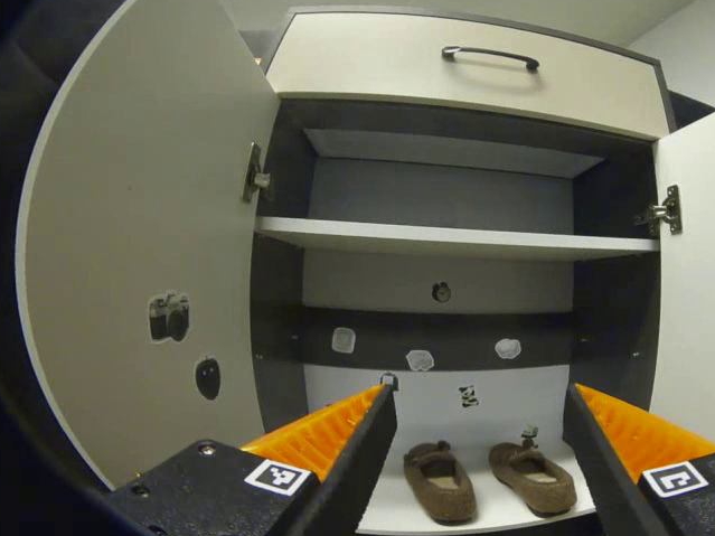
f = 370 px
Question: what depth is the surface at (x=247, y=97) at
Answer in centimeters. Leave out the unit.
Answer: 29.7

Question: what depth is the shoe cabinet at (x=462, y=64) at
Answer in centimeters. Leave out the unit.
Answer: 32.6

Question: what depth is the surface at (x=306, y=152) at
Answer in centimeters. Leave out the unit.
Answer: 53.3

